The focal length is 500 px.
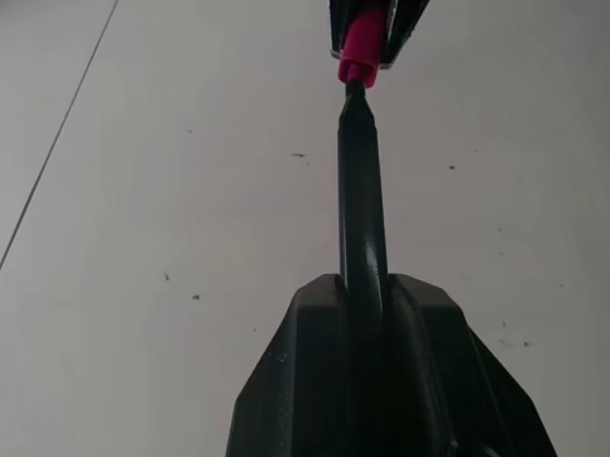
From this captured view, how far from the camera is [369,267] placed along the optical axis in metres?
0.092

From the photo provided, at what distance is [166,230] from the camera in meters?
0.229

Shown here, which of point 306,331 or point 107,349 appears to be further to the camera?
point 107,349

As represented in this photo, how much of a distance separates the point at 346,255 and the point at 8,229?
0.228 m

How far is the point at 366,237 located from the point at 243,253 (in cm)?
12.1

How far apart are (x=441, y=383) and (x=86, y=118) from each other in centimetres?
28.4

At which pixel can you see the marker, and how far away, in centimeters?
(360, 220), 9.9 centimeters

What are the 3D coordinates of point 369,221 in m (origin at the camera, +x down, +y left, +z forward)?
(-0.001, -0.013, 0.098)

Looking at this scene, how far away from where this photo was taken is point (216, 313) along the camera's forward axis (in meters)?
0.197

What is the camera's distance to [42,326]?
0.711 ft

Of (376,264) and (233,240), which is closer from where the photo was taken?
(376,264)

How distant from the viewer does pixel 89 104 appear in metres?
0.300

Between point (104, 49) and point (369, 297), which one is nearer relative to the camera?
point (369, 297)

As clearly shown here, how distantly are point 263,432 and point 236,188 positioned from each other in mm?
179

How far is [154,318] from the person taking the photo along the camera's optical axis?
8.00 inches

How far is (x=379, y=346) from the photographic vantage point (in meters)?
0.083

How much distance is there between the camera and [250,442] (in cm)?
6.0

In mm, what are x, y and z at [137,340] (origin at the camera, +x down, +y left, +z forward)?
(45, 68, 200)
